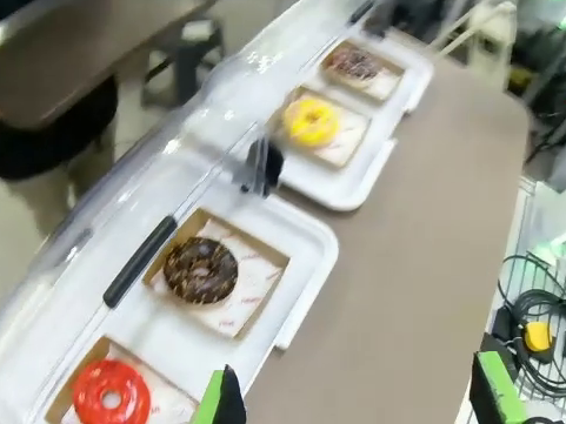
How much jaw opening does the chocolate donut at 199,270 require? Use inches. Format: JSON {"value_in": 3.6}
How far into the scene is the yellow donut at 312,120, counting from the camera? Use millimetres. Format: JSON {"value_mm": 667}
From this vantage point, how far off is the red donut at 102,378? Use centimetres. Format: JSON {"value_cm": 41.7}
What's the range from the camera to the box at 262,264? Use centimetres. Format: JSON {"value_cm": 55.6}
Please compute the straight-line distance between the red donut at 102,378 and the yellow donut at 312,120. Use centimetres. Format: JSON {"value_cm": 48.7}
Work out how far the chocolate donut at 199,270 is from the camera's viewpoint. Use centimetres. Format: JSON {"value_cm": 50.8}
